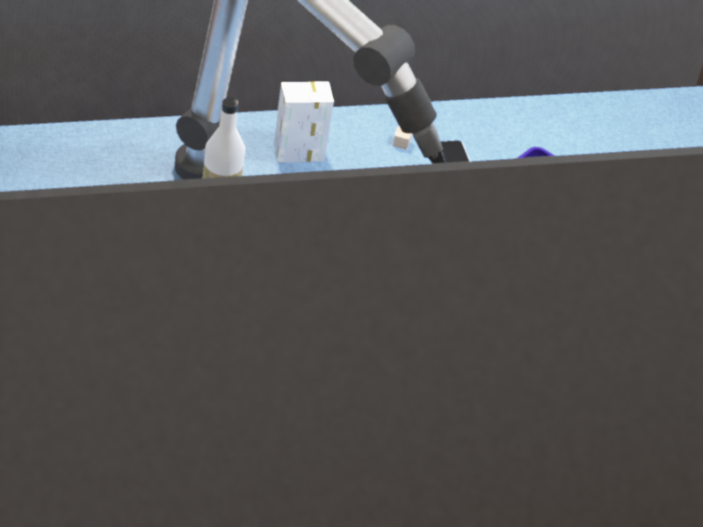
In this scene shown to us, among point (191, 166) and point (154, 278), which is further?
point (191, 166)

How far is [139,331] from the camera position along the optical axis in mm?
3539

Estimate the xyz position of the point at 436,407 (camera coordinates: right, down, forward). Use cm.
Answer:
(16.0, 27.2, 387.3)

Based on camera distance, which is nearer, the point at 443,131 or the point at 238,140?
the point at 238,140

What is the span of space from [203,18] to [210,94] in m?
0.49

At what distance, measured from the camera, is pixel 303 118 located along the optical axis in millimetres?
4129

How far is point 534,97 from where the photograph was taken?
4.46m

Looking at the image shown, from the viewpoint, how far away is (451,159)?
4.26 metres

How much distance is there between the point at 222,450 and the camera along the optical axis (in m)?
3.82

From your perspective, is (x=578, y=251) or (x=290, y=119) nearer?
(x=578, y=251)

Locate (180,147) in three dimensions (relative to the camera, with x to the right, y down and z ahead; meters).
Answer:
(-0.346, -0.234, 4.145)

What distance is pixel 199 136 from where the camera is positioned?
13.251 ft

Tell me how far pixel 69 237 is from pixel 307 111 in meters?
0.90

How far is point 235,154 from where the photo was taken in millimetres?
3905

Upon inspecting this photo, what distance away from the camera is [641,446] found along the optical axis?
4.11 m

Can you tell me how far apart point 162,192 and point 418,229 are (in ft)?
1.54

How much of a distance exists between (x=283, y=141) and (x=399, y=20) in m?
0.55

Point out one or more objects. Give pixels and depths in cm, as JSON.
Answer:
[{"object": "box", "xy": [303, 122], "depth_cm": 413.7}]
